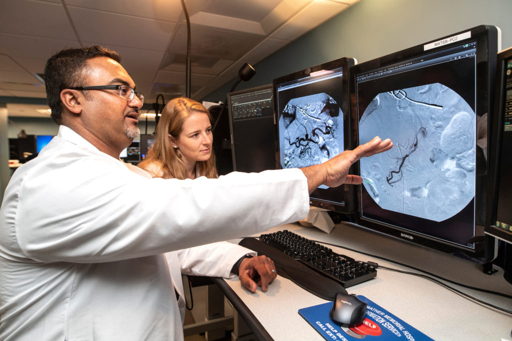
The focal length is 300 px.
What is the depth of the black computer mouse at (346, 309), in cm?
58.3
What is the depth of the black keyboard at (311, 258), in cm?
84.9
